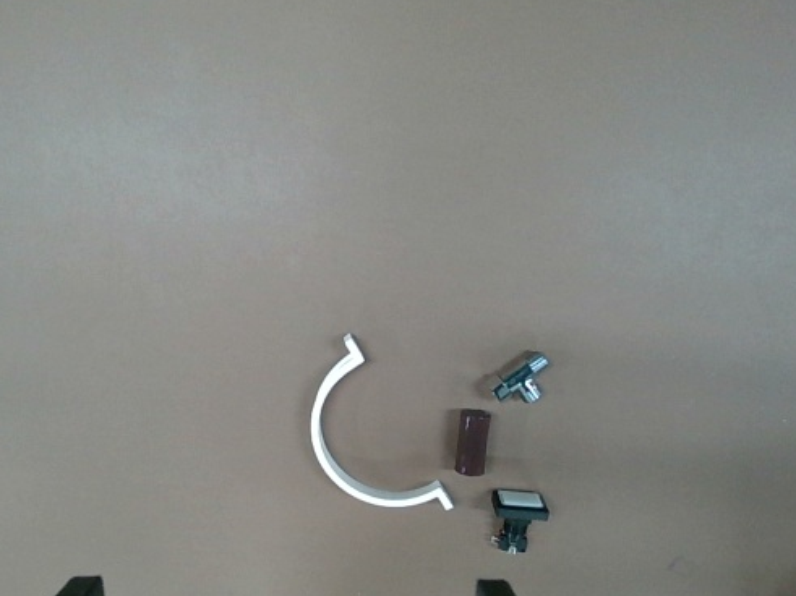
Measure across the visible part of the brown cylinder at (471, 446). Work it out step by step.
Real size ≈ 6.4 cm
Opposite edges: (469, 475), (475, 411)
Size in pixels = √((475 − 469)² + (475 − 411)²) = 64 px
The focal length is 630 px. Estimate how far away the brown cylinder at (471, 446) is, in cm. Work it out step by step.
Distance from the camera = focal length × real size / size in pixels = 630 × 6.4 / 64 = 63.0 cm
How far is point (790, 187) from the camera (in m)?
0.562
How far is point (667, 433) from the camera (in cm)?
61.7
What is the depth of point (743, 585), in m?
0.646
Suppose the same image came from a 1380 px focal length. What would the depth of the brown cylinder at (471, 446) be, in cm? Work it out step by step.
Distance from the camera = focal length × real size / size in pixels = 1380 × 6.4 / 64 = 138.0 cm
